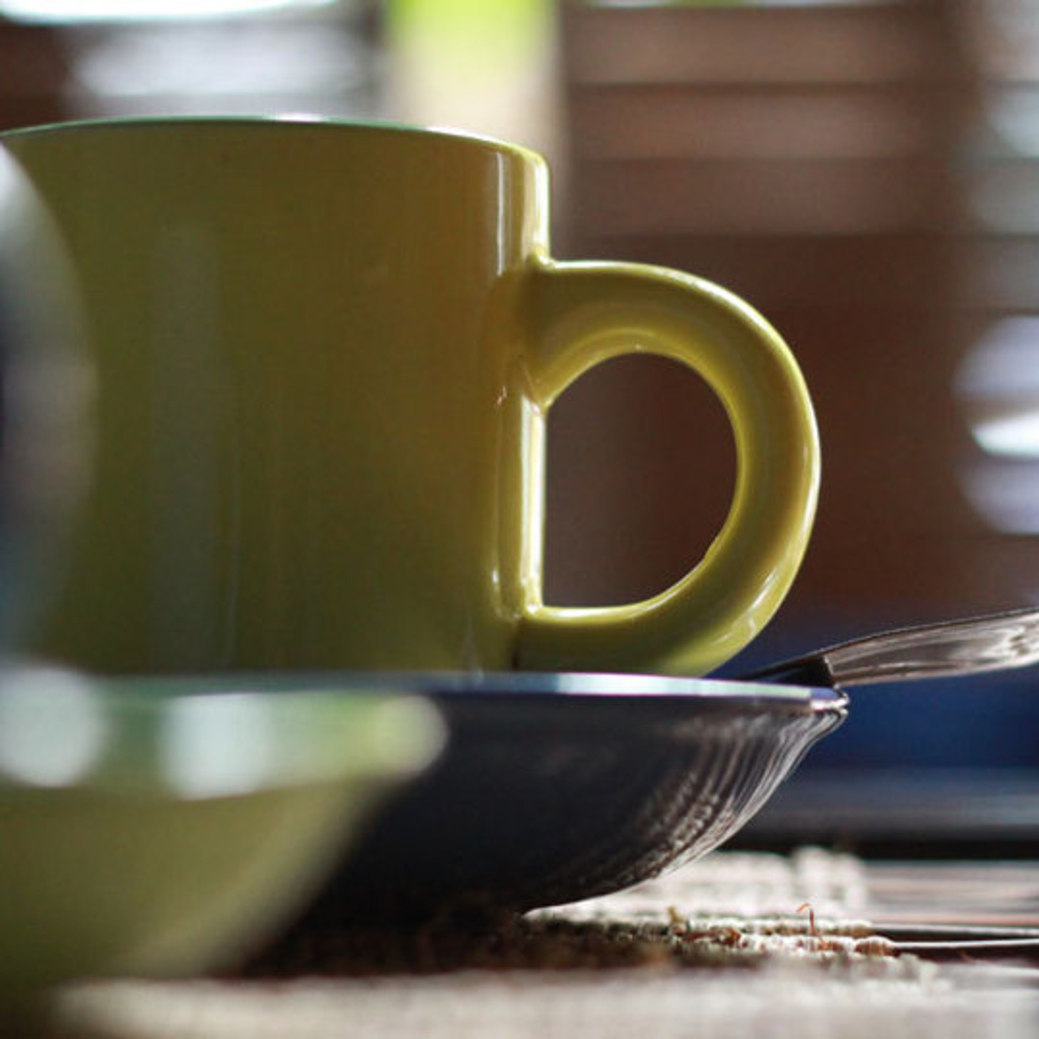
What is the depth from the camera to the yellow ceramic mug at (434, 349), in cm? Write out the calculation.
Edges: (96, 410), (813, 405)
Real size across the line of sight ≈ 13.3 cm
Size in pixels = √((813 − 96)² + (410 − 405)²) = 717 px
Focal length ≈ 1960 px
Distance = focal length × real size / size in pixels = 1960 × 13.3 / 717 = 36.4 cm
